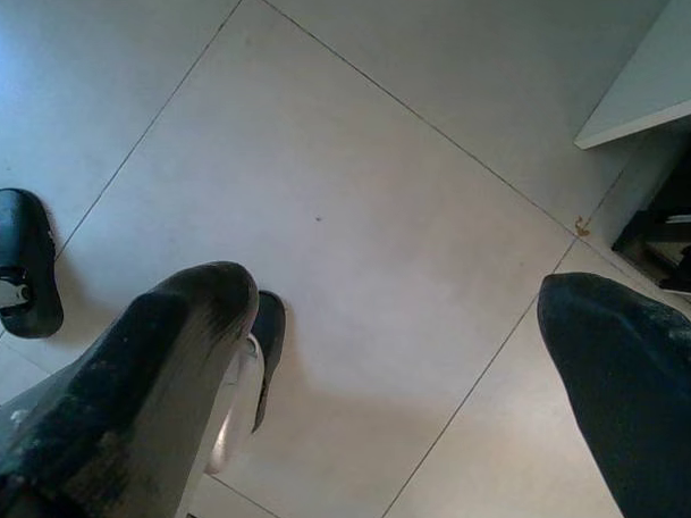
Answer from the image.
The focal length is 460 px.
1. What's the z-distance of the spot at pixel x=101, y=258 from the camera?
613 mm.
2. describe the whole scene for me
The camera looks down at a light tiled floor, with two dark, worn gripper fingers reaching in from the lower left and lower right. A dark shoe-like object is at the left edge, and another dark rounded shape is partly hidden behind the left finger. At the upper right there's the corner of a pale panel with something dark beneath it.
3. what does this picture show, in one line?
A downward view of a mostly bare tiled floor between two dark gripper fingers, with a dark shoe-like object at the left and a pale panel corner at the upper right.
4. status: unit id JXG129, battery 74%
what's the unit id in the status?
JXG129
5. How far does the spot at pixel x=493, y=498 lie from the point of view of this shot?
665 mm.
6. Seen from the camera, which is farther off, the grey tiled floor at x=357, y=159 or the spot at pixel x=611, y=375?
The grey tiled floor at x=357, y=159.
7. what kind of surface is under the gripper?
It's a pale tiled floor with thin dark joints between the tiles.
